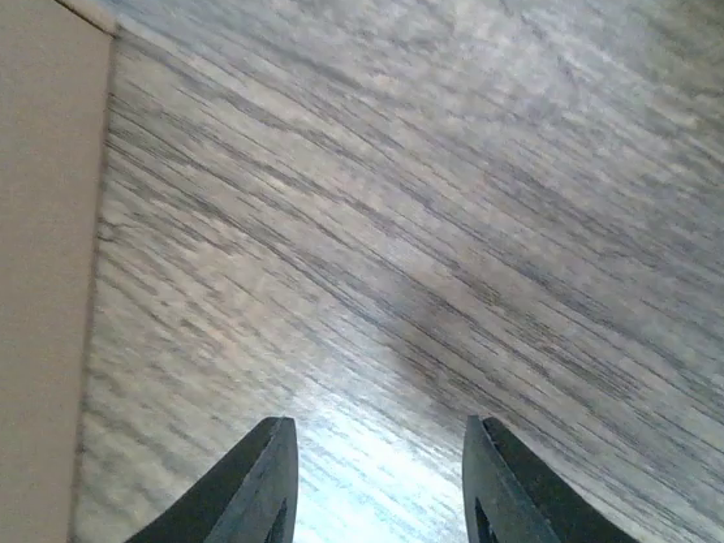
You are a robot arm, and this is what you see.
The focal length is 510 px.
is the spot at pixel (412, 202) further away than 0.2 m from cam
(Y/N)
N
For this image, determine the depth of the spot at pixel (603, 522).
0.057 m
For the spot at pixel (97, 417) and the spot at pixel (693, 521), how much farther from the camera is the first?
0.034 m
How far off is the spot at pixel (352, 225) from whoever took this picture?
0.135 m
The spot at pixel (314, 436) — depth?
0.136 m
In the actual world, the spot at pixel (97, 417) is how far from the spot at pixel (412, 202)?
0.111 m
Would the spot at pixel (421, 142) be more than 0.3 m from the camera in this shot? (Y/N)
N
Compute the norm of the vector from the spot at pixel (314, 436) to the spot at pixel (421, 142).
0.083 m
